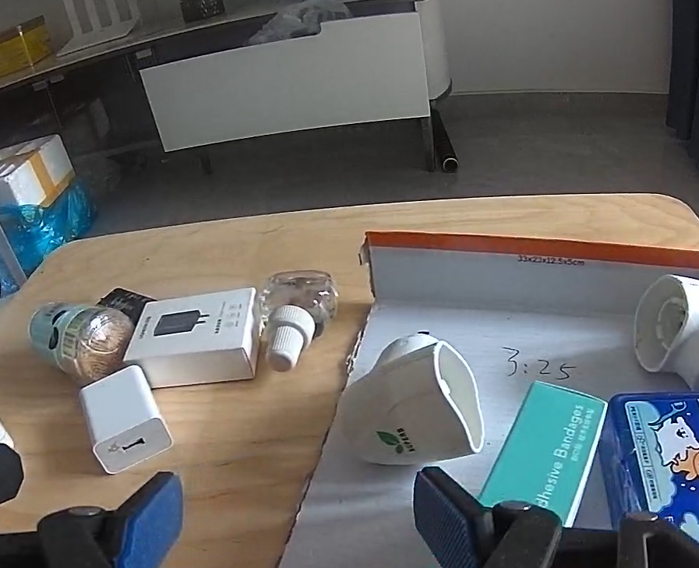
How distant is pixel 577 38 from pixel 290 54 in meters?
0.868

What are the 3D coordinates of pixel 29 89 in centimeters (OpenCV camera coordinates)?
(-80.3, -52.4, 127.2)

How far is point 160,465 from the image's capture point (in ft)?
0.910

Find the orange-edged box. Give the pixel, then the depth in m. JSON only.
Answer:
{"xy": [550, 279], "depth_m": 0.321}

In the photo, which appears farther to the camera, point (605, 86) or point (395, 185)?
point (605, 86)

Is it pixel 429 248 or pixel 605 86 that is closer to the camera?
pixel 429 248

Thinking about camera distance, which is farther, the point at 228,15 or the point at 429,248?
the point at 228,15

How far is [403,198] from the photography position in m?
1.277

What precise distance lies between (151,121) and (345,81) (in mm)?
621

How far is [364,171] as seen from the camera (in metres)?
1.405

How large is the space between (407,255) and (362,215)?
0.430 feet

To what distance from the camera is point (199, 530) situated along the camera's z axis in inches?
9.57

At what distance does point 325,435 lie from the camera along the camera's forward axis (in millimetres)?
284

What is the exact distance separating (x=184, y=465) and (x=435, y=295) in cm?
17.5

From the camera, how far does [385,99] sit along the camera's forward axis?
45.74 inches

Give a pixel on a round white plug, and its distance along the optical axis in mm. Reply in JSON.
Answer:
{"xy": [689, 324], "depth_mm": 244}

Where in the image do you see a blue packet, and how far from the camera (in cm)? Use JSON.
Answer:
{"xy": [681, 466], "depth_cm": 19.8}

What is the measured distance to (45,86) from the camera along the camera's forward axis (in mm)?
1242

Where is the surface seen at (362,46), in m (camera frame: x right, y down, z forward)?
(0.033, -0.471, 1.086)

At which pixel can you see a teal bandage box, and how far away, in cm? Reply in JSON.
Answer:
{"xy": [550, 466], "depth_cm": 16.9}

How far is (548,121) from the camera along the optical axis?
154.3cm
